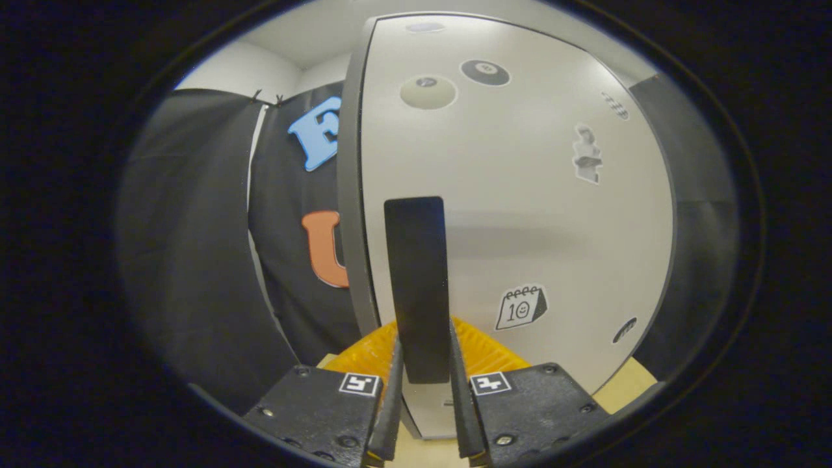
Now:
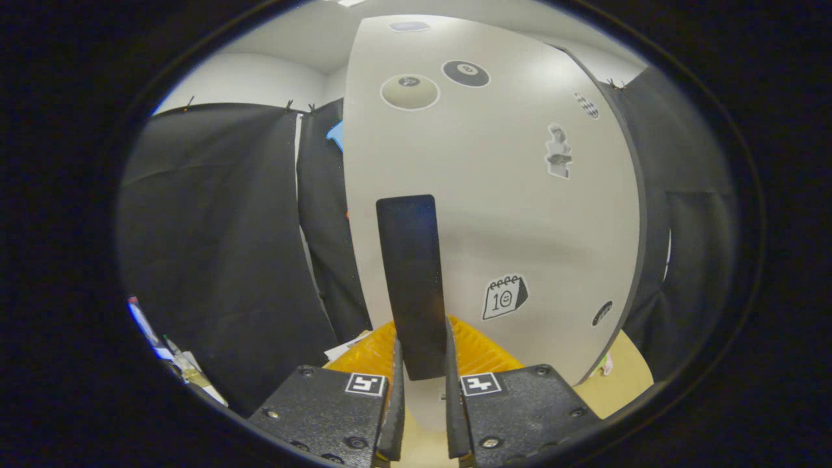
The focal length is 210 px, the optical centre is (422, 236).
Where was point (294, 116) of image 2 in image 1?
[258, 107]
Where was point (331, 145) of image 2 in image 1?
[292, 140]
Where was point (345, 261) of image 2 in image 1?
[298, 273]
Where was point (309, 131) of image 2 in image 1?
[270, 124]
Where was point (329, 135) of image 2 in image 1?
[291, 129]
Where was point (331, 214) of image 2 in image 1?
[283, 219]
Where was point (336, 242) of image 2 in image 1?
[288, 250]
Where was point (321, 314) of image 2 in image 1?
[276, 330]
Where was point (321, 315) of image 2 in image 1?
[276, 331]
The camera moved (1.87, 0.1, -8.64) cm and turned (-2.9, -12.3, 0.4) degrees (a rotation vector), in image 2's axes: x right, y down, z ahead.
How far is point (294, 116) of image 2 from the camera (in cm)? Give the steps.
Same point in image 1: (258, 107)
Lens distortion: too large to triangulate
Estimated depth ≈ 83.5 cm
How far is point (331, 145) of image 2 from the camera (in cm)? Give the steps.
Same point in image 1: (292, 140)
Lens distortion: too large to triangulate
Estimated depth ≈ 90.0 cm
